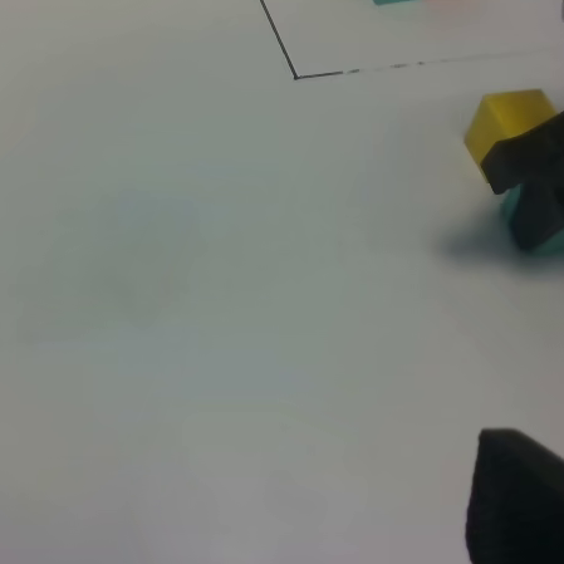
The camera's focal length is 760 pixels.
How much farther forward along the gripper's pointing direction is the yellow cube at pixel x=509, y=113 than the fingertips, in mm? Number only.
364
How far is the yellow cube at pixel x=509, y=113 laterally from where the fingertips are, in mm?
right by 184
